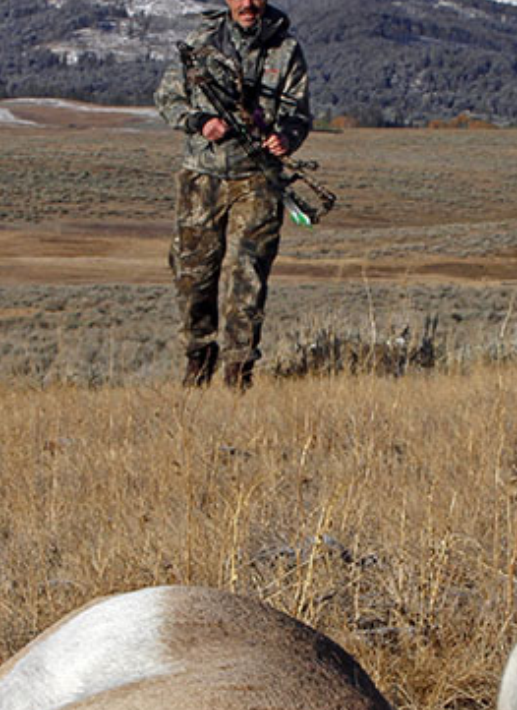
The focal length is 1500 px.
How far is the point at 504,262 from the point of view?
2934 cm

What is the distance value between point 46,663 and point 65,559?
1.91 meters

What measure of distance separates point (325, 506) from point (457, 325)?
11.5 metres

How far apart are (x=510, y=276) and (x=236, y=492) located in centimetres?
2149

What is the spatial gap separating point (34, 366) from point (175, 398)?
17.0 feet

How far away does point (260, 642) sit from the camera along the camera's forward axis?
3.42 meters

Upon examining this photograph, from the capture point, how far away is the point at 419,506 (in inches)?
235

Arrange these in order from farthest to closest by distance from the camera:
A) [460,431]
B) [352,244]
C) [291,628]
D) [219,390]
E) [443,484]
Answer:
[352,244] > [219,390] > [460,431] > [443,484] > [291,628]

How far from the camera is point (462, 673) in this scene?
14.2ft

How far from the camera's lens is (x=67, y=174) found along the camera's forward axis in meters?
49.8

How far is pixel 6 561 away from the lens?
5.38 metres

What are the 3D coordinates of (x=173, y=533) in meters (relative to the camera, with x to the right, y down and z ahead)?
(-0.31, 0.65, 5.48)

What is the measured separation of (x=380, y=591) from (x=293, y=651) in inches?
67.4

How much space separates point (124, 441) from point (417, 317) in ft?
30.0

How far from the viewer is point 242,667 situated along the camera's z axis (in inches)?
127

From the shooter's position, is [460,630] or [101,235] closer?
[460,630]

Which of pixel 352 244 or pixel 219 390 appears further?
pixel 352 244

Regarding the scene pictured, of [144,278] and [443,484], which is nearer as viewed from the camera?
[443,484]

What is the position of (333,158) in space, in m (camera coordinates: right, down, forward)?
(3.07, -8.04, 61.66)

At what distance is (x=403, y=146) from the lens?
235 ft

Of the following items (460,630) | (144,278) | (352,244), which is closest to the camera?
(460,630)

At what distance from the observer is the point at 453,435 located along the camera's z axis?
24.8ft

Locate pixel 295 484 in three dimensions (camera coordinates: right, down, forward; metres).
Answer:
(0.16, 0.56, 6.49)
